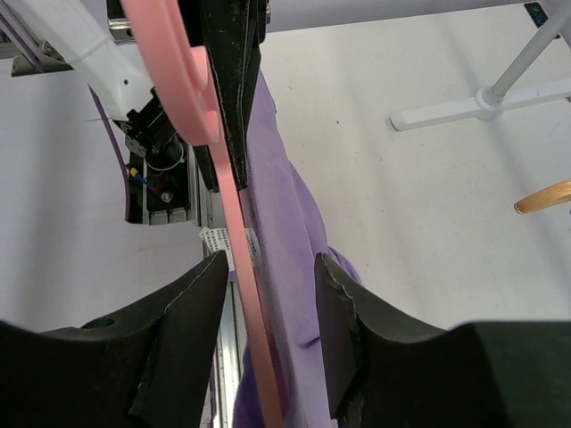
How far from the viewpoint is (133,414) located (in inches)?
2.40

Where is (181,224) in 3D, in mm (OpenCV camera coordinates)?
(-167, 8, 558)

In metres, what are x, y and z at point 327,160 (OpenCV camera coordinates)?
(0.072, -0.102, 0.601)

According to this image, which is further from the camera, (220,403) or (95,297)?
(95,297)

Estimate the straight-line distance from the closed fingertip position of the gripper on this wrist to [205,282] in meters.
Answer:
0.047

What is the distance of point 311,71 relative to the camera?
26.82 inches

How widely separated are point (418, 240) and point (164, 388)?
523 millimetres

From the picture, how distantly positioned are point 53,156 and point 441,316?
0.696 m

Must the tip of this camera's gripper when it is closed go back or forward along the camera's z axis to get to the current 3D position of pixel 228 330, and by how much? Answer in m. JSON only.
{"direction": "forward", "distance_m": 0.345}

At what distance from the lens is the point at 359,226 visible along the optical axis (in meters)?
0.551

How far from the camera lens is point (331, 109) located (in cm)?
64.3

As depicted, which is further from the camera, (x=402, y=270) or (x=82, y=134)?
(x=82, y=134)

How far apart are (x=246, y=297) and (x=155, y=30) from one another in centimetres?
10.8

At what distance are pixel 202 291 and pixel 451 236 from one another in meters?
0.521

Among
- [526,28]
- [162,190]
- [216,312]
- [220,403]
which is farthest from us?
[526,28]

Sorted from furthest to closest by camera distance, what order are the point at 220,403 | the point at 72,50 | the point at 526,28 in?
the point at 526,28 > the point at 220,403 > the point at 72,50

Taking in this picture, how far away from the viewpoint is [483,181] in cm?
57.6

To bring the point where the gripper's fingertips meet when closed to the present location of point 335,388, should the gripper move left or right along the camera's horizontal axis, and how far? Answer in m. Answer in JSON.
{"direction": "right", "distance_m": 0.019}

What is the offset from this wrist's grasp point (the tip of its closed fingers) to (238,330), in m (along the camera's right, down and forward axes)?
(-0.060, 0.141, 0.344)

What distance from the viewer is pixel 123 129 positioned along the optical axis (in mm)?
489

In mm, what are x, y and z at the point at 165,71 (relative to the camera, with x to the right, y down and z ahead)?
(-21, -26, 62)

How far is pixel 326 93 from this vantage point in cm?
65.9

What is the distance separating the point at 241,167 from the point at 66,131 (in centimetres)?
63.3

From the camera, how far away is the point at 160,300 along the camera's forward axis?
89 mm

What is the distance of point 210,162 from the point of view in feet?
0.512

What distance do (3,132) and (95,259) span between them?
335mm

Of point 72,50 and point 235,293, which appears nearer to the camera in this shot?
point 72,50
